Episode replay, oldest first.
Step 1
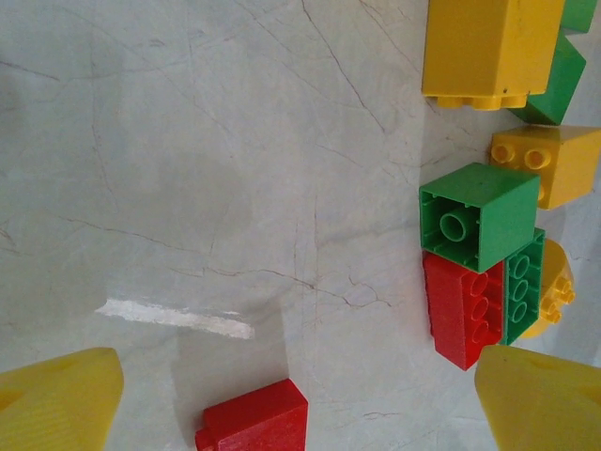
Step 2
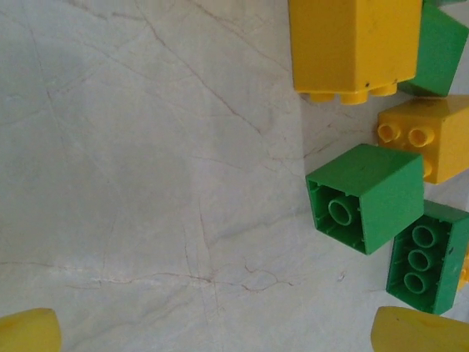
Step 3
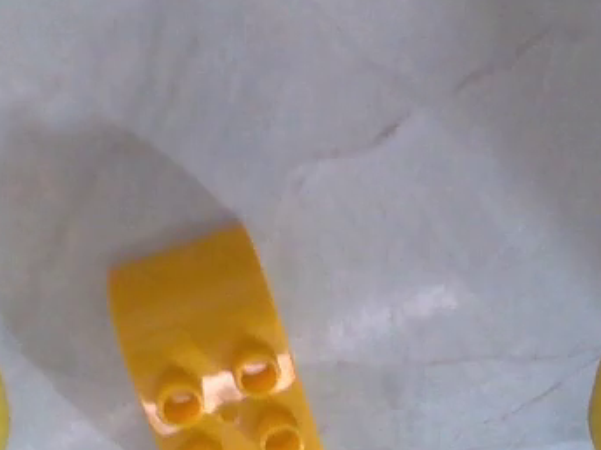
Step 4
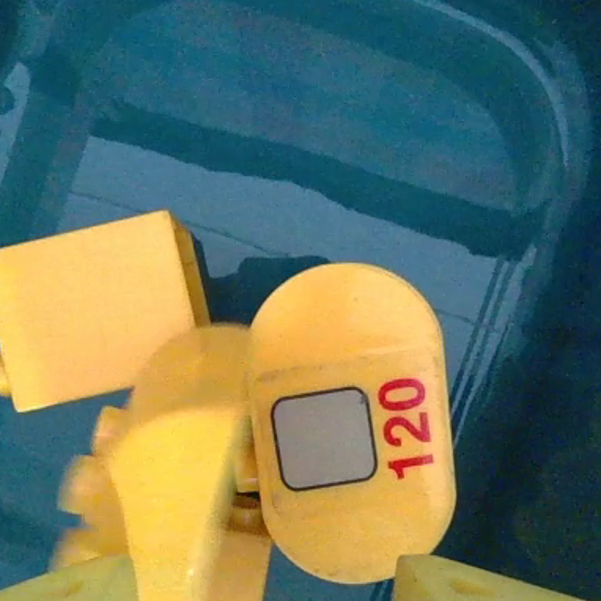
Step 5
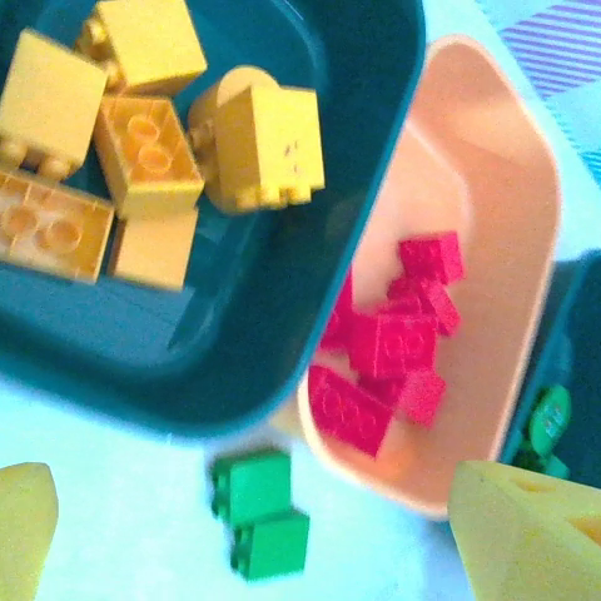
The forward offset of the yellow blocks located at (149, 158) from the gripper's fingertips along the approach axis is 13.3 cm.
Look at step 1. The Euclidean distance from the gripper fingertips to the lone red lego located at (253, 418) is 6.0 cm.
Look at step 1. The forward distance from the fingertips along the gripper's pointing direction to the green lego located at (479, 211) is 6.9 cm.
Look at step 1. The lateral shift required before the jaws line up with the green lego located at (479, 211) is 7.5 cm right.
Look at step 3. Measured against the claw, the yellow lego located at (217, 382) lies left.
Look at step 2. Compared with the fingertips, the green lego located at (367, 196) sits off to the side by 6.0 cm right.
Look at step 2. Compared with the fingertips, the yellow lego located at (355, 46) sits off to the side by 4.5 cm right.
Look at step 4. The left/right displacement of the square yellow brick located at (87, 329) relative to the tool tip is 3.3 cm left.
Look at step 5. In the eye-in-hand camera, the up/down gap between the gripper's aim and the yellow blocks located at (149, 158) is 3.8 cm up.
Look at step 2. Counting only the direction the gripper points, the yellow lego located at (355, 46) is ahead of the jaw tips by 4.7 cm.
